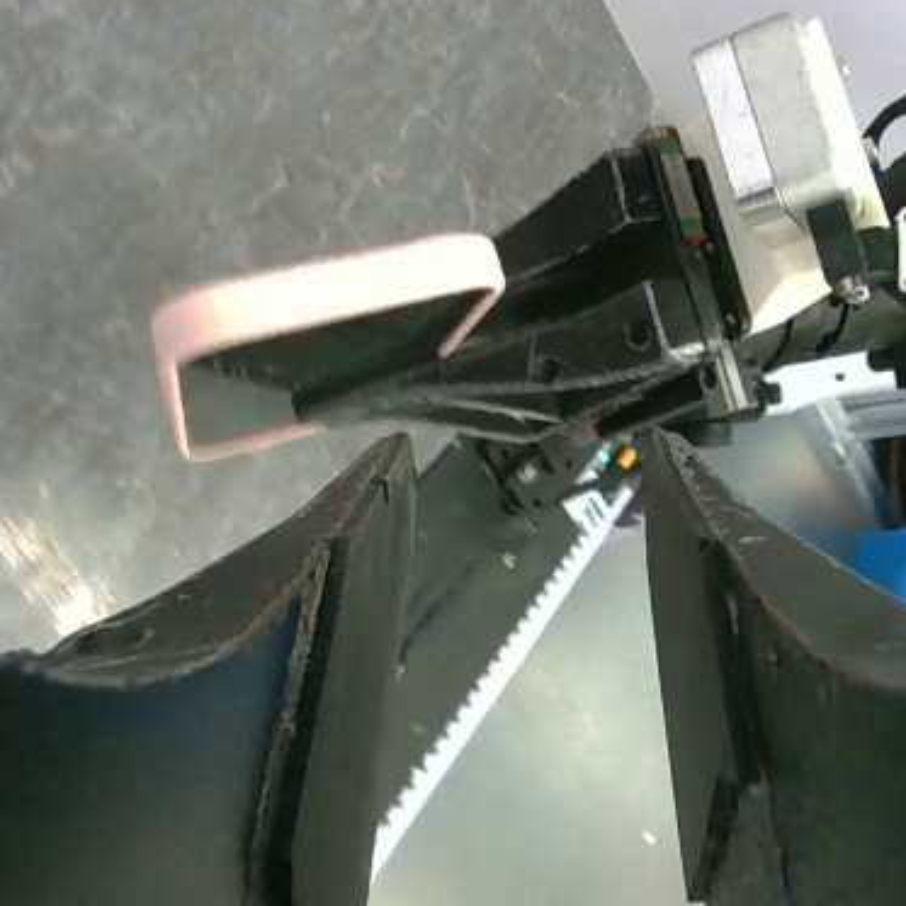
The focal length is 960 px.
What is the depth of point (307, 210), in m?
0.529
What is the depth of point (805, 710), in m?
0.053
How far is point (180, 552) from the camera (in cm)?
44.5
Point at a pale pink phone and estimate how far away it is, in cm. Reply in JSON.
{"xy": [316, 316], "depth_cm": 18.8}
